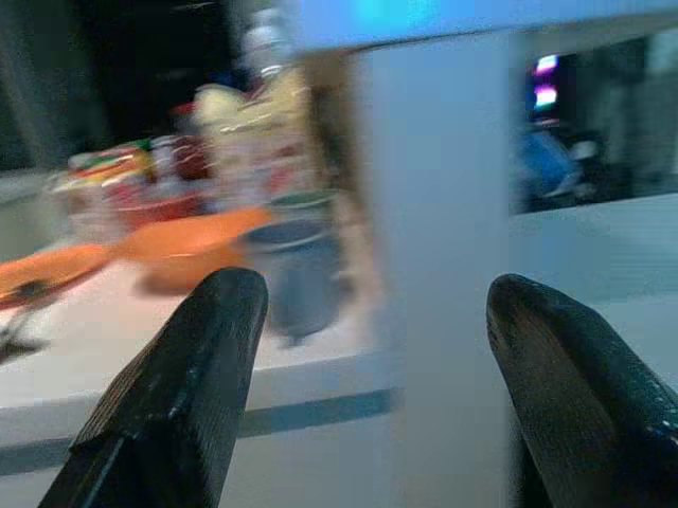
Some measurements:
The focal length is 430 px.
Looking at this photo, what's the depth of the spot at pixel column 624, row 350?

I'd say 6.8 centimetres.

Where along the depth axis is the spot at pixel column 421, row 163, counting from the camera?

Approximately 26.3 centimetres.

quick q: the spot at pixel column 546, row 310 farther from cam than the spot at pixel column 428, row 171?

No.

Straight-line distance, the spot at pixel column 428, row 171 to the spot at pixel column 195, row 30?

The distance is about 87.4 centimetres.

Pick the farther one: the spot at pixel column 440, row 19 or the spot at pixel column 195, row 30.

Farther: the spot at pixel column 195, row 30

